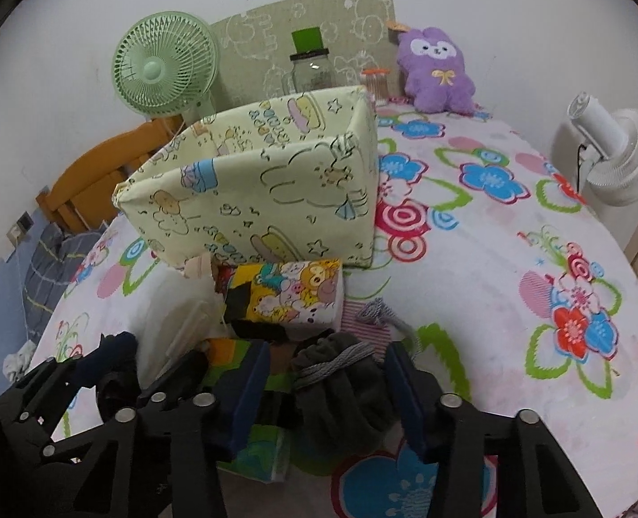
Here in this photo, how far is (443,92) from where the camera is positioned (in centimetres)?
38.8

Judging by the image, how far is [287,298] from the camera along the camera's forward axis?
6.31 inches

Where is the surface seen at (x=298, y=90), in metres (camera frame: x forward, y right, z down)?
(0.441, -0.039, -0.313)

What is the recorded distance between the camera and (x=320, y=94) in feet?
0.793

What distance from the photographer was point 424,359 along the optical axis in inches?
5.46

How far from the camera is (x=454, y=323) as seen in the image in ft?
0.488

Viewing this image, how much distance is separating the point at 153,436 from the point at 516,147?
0.460 metres

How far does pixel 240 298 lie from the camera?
0.546 feet

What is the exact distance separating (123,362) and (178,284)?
2.42 inches

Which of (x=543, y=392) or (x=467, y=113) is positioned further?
(x=467, y=113)

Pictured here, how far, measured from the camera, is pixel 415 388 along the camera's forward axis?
78mm

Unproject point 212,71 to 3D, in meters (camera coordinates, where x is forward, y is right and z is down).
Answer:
(0.371, -0.186, -0.330)

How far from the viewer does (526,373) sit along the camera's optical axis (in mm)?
113

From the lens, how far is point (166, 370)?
4.49 inches

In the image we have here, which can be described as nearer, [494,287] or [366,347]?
[366,347]

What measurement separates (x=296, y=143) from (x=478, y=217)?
0.167m

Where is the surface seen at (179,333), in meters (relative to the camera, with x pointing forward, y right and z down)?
(0.131, -0.076, 0.039)

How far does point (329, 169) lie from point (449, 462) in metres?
0.137

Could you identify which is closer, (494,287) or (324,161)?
(324,161)

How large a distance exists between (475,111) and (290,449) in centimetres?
57.6

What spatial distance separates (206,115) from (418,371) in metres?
0.600

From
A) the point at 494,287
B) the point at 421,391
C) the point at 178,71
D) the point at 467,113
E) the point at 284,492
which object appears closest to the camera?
the point at 421,391

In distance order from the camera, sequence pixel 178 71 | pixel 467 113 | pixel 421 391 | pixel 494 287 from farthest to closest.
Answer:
pixel 467 113
pixel 178 71
pixel 494 287
pixel 421 391
